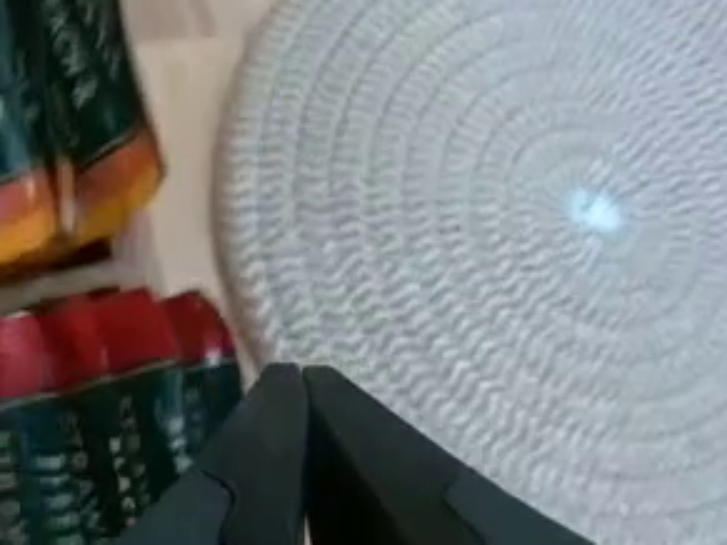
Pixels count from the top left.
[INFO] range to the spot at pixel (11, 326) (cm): 11.4
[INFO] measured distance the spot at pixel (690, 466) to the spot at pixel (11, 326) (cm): 17.4
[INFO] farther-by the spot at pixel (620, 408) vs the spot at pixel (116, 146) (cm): 9.0
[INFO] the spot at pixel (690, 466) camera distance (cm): 22.0
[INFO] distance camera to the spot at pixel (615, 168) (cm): 23.4
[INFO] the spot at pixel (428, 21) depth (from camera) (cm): 22.5
